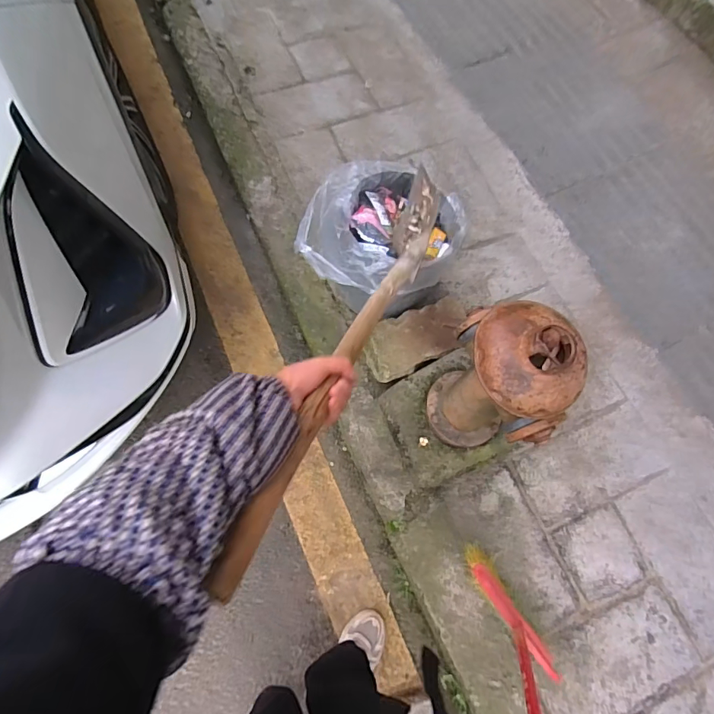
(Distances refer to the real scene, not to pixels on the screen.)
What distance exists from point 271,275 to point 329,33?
1061 mm

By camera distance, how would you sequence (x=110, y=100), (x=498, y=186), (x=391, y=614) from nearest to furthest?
(x=110, y=100) < (x=391, y=614) < (x=498, y=186)

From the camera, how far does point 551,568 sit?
3.599 ft

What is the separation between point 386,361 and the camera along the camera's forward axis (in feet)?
3.780

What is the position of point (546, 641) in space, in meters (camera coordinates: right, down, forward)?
(0.442, 0.661, 1.042)

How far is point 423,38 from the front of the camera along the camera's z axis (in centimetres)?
172.3

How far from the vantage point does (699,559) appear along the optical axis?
1109mm

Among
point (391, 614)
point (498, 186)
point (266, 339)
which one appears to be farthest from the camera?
point (498, 186)

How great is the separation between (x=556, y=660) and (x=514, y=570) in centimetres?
19.5

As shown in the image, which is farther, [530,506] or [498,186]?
[498,186]

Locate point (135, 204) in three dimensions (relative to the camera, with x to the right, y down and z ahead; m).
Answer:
(-0.414, -0.285, 0.837)

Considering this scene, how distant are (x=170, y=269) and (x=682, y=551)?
1.382 m

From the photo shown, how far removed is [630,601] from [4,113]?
1488 millimetres

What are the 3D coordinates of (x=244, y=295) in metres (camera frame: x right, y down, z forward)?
(-0.347, -0.189, 1.383)

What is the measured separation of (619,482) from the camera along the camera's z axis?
116.9cm

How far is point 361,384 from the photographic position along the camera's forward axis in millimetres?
1211

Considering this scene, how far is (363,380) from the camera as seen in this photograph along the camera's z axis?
1220 millimetres

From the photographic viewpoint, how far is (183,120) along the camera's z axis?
1609 mm

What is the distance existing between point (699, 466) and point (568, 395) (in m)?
0.801

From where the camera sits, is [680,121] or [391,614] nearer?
[391,614]

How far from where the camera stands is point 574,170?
5.146 ft

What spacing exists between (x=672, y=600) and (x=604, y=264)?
0.972 meters
